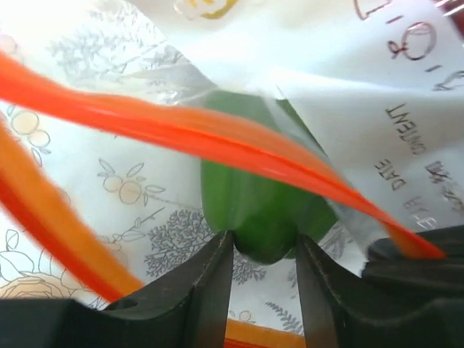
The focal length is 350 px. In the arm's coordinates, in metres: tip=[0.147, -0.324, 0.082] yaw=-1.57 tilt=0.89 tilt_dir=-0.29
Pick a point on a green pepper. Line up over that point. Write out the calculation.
Green pepper: pixel (267, 211)
Going straight down, the gripper lands at: (264, 241)
Offset right in the image ~ -0.002 m
Offset up in the image ~ 0.013 m
Image right, in the arm's axes = (cos(yaw), sin(yaw)) = (cos(-1.57), sin(-1.57)) = (0.001, -1.000)
Image up, in the arm's axes = (-sin(yaw), cos(yaw)) = (1.000, 0.001)
Move = offset right * image right + offset up * image up = -0.002 * (0.001, -1.000) + 0.013 * (1.000, 0.001) = (0.013, 0.002) m
Goal = tip + move = (0.147, -0.324) + (0.013, 0.002) = (0.160, -0.322) m
Length of the move = sqrt(0.013**2 + 0.002**2) = 0.013 m
Lined up before the move (within 0.02 m)? 0.013 < 0.02, so yes
